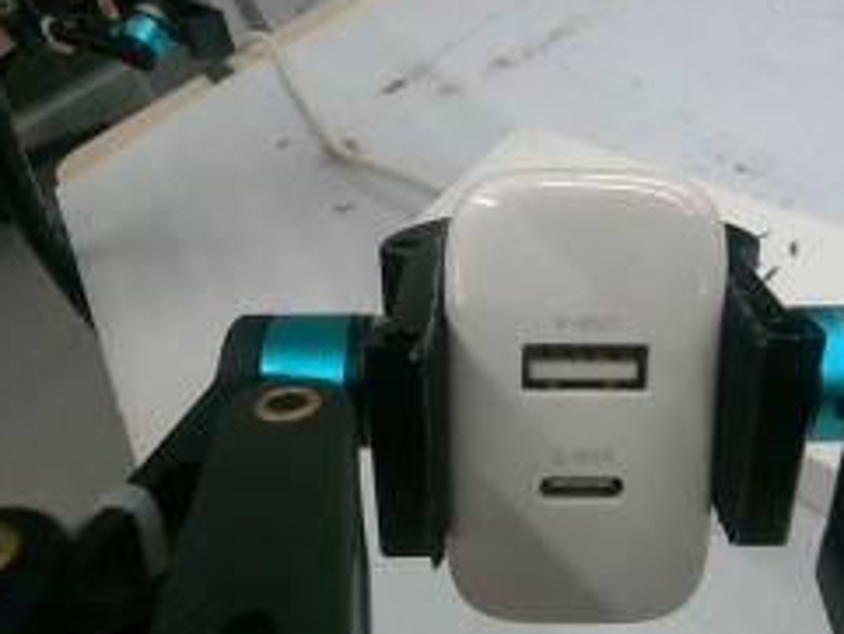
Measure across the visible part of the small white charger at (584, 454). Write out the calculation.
Real size ≈ 6.0 cm
Endpoints: (584, 173), (584, 621)
Size in the image = 621 - 173 = 448 px
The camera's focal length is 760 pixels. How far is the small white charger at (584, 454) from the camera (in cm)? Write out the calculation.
Distance from the camera = focal length · real size / size in the image = 760 · 6.0 / 448 = 10.2 cm
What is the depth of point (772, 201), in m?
0.327
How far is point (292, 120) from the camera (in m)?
0.499
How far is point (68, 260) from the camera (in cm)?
48.9
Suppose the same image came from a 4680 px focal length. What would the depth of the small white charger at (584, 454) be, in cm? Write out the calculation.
Distance from the camera = focal length · real size / size in the image = 4680 · 6.0 / 448 = 62.7 cm
